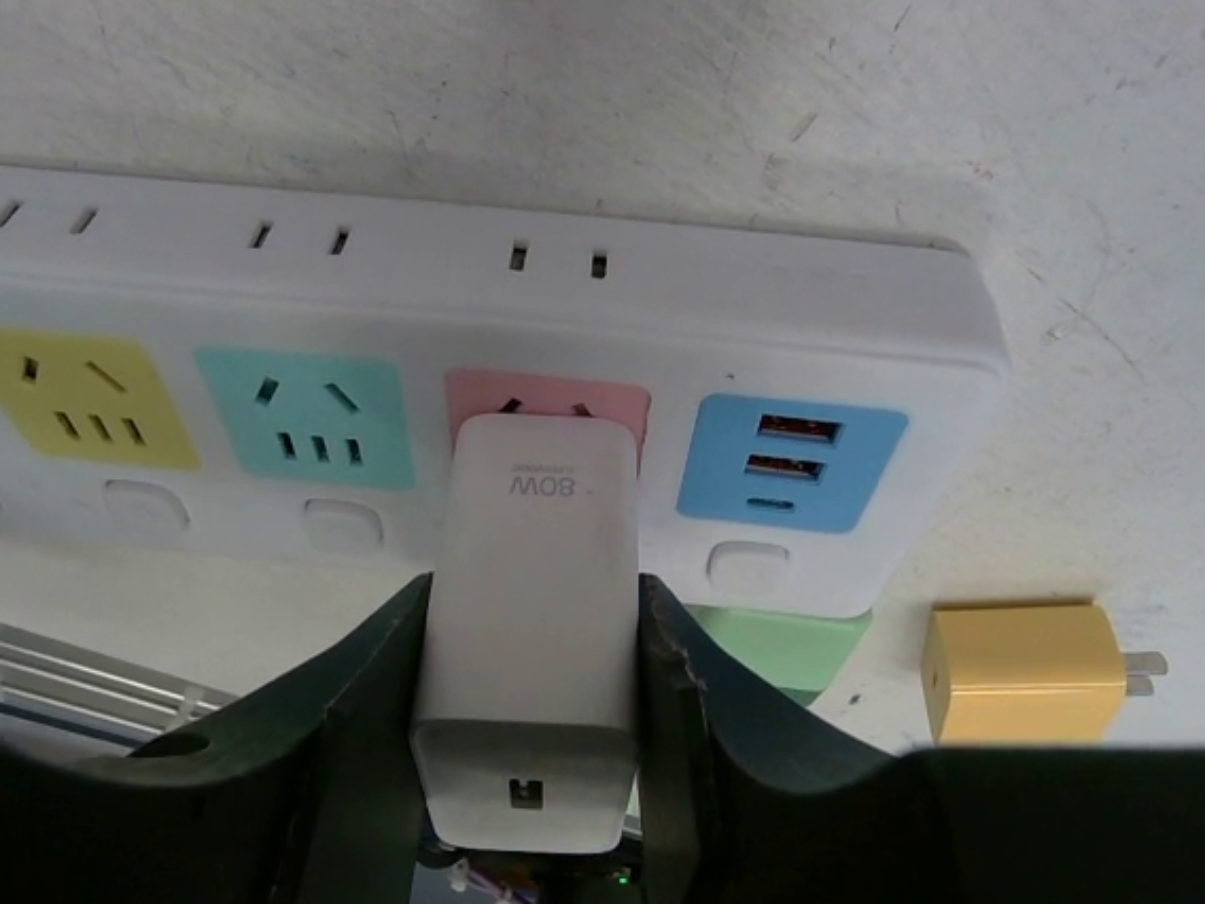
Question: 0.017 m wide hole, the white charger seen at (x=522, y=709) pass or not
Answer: Nope.

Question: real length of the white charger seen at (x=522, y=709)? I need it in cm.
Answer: Around 7.0 cm, longest side.

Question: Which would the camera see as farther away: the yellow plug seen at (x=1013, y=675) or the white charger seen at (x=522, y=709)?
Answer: The yellow plug is the more distant one.

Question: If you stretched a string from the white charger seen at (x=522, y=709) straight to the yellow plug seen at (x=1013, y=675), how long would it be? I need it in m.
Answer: I get 0.158 m.

